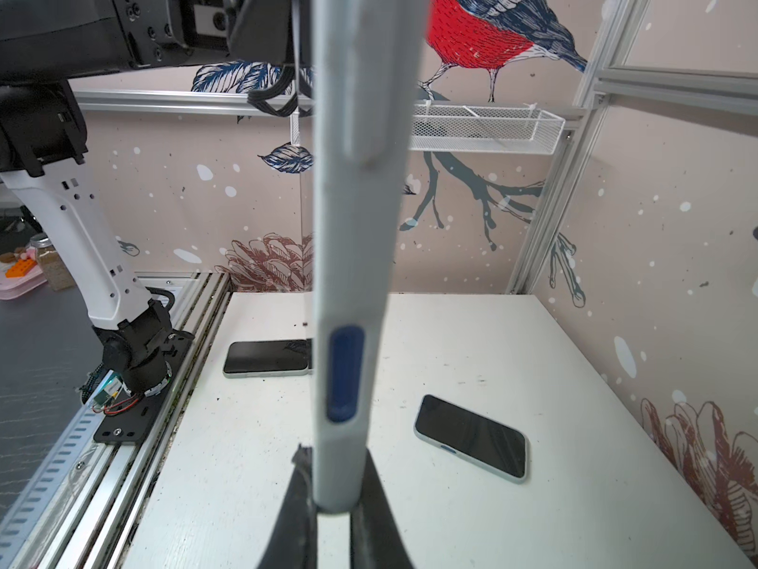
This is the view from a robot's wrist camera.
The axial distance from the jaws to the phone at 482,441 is 244 millimetres.
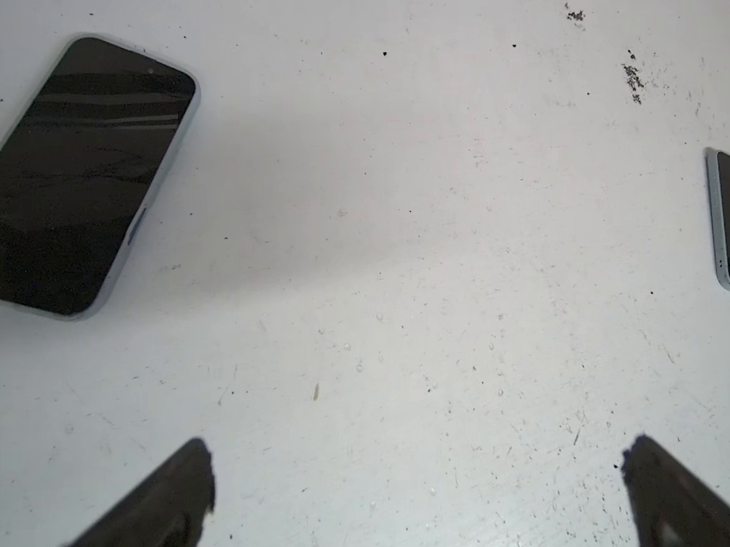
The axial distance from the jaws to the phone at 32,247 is 122 millimetres.
